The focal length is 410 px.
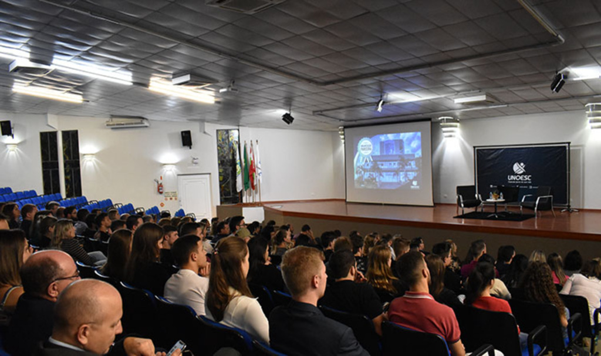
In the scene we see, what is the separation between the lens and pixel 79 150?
13.5 m

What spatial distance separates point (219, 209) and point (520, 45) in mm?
11816

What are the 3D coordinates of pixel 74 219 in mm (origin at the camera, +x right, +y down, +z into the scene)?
(-4422, 809, 8016)

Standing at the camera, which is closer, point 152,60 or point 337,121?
point 152,60

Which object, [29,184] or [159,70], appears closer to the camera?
[159,70]

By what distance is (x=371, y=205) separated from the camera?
1585 centimetres

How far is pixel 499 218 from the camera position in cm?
1072

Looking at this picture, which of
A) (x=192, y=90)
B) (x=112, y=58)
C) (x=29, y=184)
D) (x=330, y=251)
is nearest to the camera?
(x=330, y=251)

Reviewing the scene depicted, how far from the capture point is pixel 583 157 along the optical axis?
12.9m

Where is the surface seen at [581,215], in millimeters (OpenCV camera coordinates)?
(7934, 1053, 11586)

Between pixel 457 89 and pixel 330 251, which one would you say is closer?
pixel 330 251

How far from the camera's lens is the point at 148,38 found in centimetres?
573

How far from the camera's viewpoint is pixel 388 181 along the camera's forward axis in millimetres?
15703

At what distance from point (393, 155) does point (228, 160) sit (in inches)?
250

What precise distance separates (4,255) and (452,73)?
303 inches

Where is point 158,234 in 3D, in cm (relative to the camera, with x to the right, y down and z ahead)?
(-129, 51, 374)

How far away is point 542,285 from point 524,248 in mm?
5540

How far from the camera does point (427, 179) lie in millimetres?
14578

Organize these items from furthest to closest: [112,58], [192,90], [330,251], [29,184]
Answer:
[29,184] > [192,90] > [112,58] > [330,251]

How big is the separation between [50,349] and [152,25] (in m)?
4.74

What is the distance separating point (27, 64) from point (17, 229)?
5.22m

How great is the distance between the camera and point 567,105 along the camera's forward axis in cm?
1202

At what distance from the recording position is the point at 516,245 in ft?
28.4
